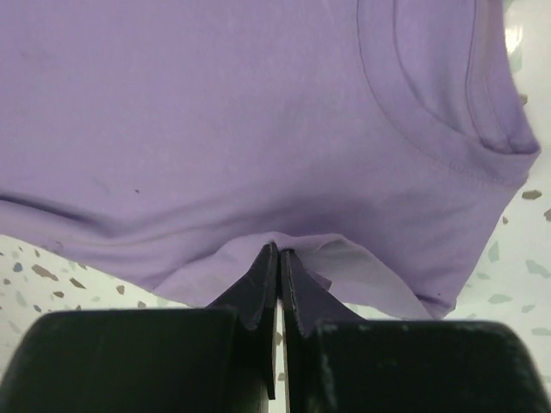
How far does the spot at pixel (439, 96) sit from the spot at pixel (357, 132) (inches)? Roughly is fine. 2 inches
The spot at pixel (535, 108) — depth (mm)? 192 millimeters
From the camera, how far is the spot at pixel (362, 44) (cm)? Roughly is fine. 20 centimeters
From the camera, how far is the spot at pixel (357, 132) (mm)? 220 millimeters
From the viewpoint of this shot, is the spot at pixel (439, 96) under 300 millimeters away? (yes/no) yes
